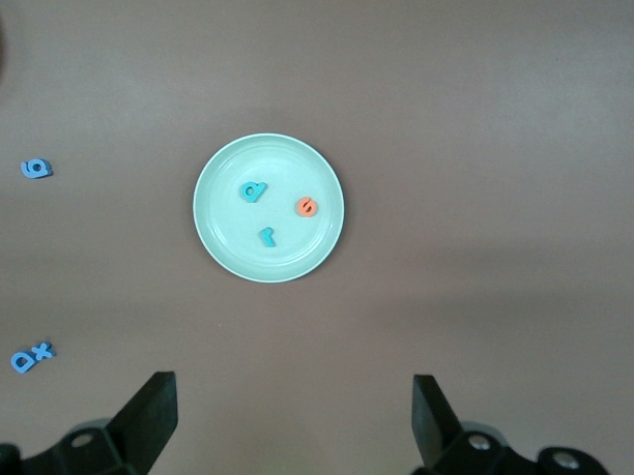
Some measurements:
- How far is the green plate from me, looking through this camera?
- Roughly 55.0 centimeters.
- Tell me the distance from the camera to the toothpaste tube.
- I don't see a toothpaste tube.
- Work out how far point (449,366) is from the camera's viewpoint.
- Roughly 59.5 centimeters.
